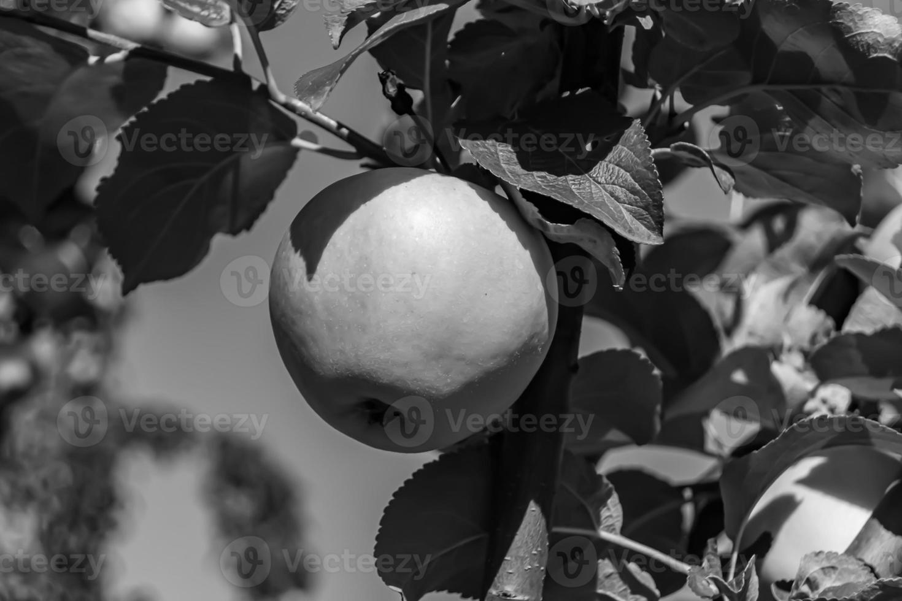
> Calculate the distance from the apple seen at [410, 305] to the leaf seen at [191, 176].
10.2 cm.
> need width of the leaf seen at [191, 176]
4.5 cm.
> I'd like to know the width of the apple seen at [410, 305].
7.0 cm.
